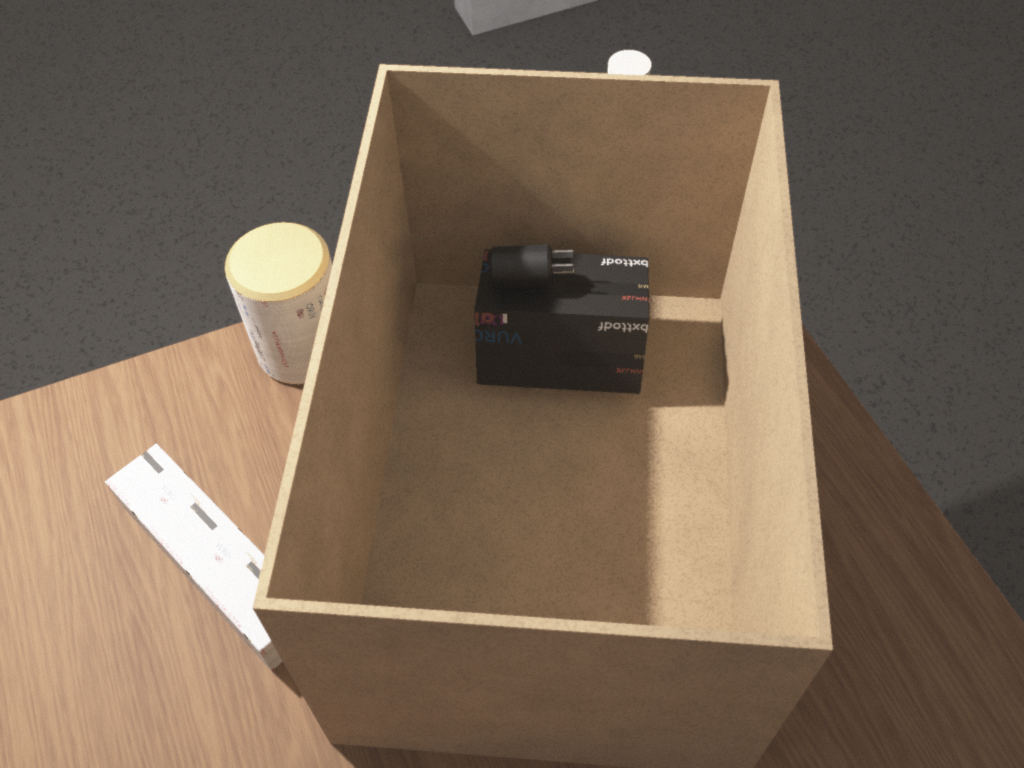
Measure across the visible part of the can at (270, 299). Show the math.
Real size ≈ 10.5 cm
Endpoints: (257, 356), (288, 223)
Apparent size = sqrt((288 - 257)^2 + (356 - 223)^2) = 137 px
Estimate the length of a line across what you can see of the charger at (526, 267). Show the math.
Real size ≈ 5.8 cm
Endpoints: (489, 267), (572, 267)
Apparent size = 572 - 489 = 83 px
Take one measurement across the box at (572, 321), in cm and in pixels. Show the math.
Real size ≈ 12.3 cm
Endpoints: (475, 316), (648, 326)
Apparent size = sqrt((648 - 475)^2 + (326 - 316)^2) = 173 px
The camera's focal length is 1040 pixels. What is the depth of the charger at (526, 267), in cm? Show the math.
Distance from the camera = focal length * real size / apparent size = 1040 * 5.8 / 83 = 72.7 cm
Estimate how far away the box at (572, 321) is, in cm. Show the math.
Distance from the camera = focal length * real size / apparent size = 1040 * 12.3 / 173 = 73.9 cm
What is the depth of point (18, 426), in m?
0.79
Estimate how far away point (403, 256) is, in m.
0.79
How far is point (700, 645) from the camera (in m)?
0.47
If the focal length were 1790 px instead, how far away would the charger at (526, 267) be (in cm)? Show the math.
Distance from the camera = focal length * real size / apparent size = 1790 * 5.8 / 83 = 125.1 cm
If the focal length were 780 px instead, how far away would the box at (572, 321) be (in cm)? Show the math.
Distance from the camera = focal length * real size / apparent size = 780 * 12.3 / 173 = 55.5 cm
